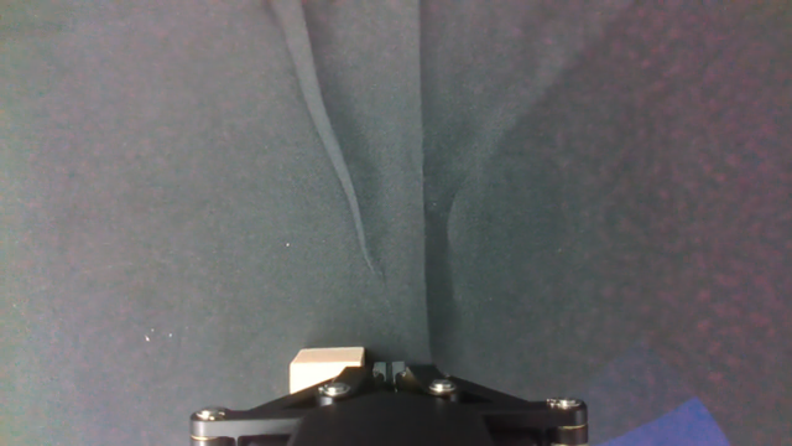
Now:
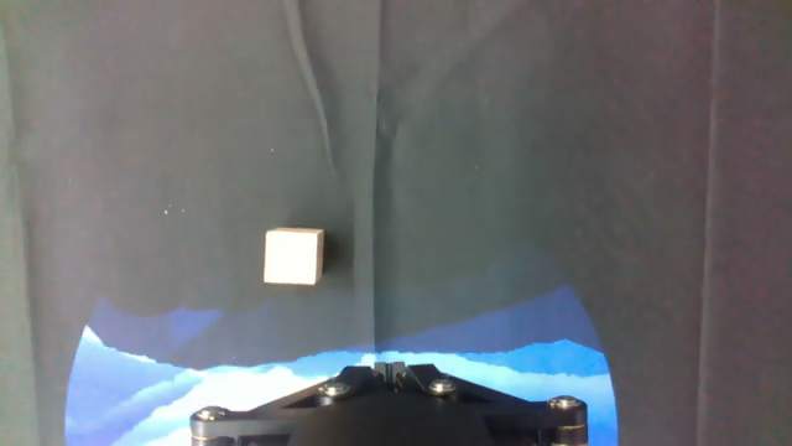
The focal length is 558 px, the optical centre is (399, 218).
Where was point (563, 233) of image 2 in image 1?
[682, 327]
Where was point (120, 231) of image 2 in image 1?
[87, 368]
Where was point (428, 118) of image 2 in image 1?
[491, 188]
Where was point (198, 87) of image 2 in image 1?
[186, 169]
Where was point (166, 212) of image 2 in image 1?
[147, 339]
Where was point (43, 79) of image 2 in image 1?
out of view
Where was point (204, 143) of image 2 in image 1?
[197, 242]
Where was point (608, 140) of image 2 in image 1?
[726, 201]
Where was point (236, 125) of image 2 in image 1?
[239, 216]
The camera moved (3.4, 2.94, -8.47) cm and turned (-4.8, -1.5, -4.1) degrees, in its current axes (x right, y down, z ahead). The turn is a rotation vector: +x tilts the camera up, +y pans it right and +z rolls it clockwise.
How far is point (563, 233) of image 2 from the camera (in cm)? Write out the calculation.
In image 1: (682, 327)
Lens distortion: small
Without the rotation = (682, 327) rotated by (4.8, 1.5, 4.1) degrees = (689, 301)
Shift in x = 689 - 563 = 126 px
Pixels from centre = 689 - 399 = 290 px
Depth = (focal length × move right - pixels from centre × move ahead) / shift = (558 × 3.4 - 290 × (-8.47)) / 126 = (1897.2 - (-2456.3)) / 126 = 4353.5 / 126 = 34.6 cm
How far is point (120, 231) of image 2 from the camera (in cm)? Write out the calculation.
In image 1: (87, 368)
Lens distortion: small
Without the rotation = (87, 368) rotated by (4.8, 1.5, 4.1) degrees = (103, 296)
Shift in y = 296 - 231 = 65 px
Pixels from centre = 296 - 218 = 78 px
Depth = (focal length × move down - pixels from centre × move ahead) / shift = (558 × 2.94 - 78 × (-8.47)) / 65 = (1640.52 - (-660.66)) / 65 = 2301.18 / 65 = 35.4 cm
